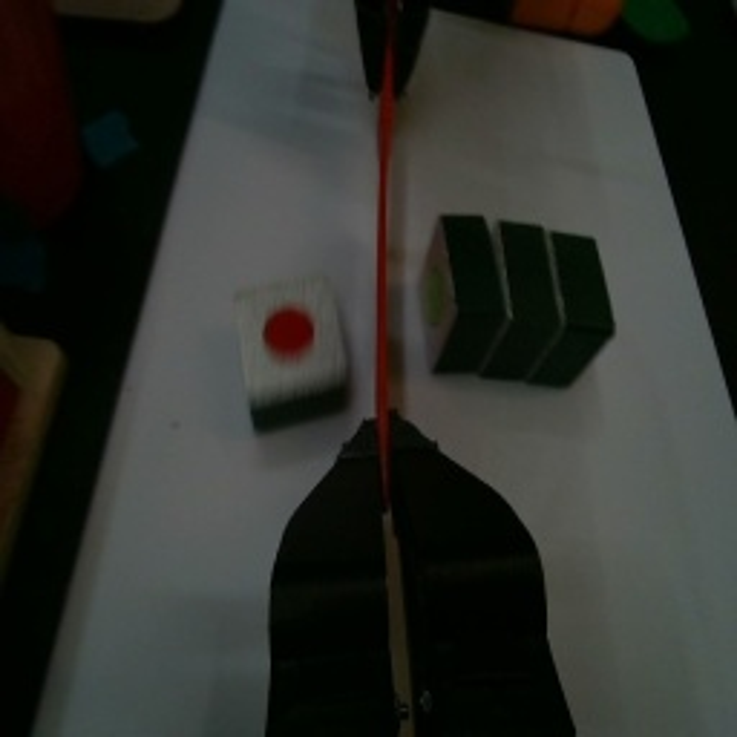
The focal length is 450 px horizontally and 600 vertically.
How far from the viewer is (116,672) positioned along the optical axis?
0.13 metres

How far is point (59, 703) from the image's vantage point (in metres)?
0.13

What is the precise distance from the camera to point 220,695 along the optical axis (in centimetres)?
13.1

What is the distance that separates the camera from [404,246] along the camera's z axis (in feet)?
0.68

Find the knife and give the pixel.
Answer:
[384,260]

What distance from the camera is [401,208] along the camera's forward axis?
21.7 cm

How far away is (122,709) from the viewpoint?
12.7 centimetres
